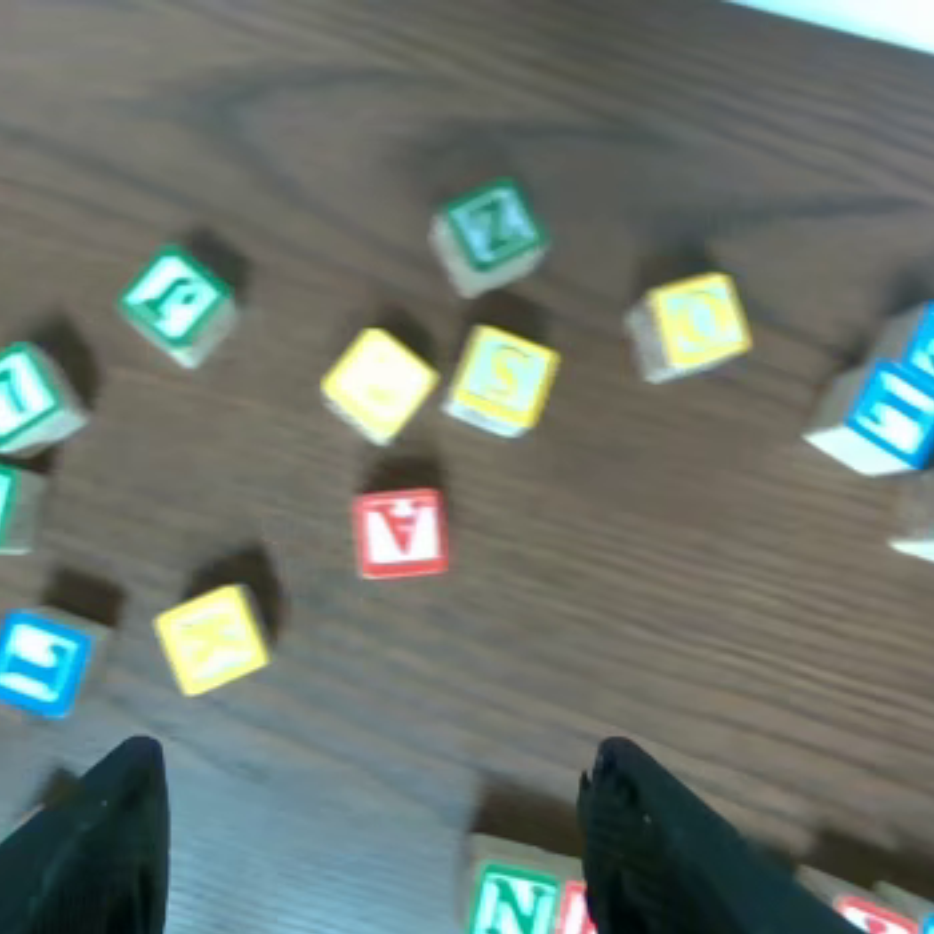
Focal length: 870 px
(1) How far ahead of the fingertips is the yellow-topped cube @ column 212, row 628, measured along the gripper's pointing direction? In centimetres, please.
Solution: That'd be 17.7 centimetres.
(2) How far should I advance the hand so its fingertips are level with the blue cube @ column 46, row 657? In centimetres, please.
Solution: That'd be 17.1 centimetres.
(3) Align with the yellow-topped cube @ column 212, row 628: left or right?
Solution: I'd say left.
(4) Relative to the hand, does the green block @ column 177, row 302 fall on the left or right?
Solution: The answer is left.
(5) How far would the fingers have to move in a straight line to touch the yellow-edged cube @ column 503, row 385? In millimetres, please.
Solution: Close to 233 millimetres.
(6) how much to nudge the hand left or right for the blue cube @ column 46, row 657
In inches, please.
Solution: 4.4 inches to the left to line up with the blue cube @ column 46, row 657.
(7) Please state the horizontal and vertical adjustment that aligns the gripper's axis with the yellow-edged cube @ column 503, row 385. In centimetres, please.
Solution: The sideways and vertical offset from the gripper's axis to the yellow-edged cube @ column 503, row 385 is 4.8 centimetres to the right and 3.5 centimetres down.
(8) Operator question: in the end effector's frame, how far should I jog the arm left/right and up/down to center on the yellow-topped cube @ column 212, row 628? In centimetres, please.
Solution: To line the gripper up with the yellow-topped cube @ column 212, row 628 in its own frame, it should move 5.4 centimetres to the left and 10.7 centimetres down.
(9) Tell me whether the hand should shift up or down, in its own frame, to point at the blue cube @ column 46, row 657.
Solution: In gripper coordinates, the vertical direction toward the blue cube @ column 46, row 657 is down.
